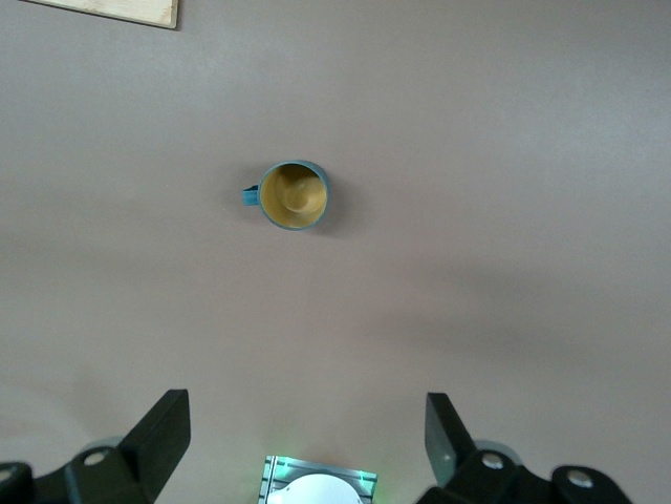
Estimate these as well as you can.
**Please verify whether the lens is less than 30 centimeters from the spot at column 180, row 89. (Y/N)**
N.

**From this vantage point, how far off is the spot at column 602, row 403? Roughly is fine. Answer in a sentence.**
The spot at column 602, row 403 sits about 65 centimeters away.

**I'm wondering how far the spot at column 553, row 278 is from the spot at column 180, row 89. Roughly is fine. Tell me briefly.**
Roughly 59 centimeters in a straight line.

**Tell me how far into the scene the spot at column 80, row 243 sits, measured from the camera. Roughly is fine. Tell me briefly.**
Estimated at 60 centimeters.

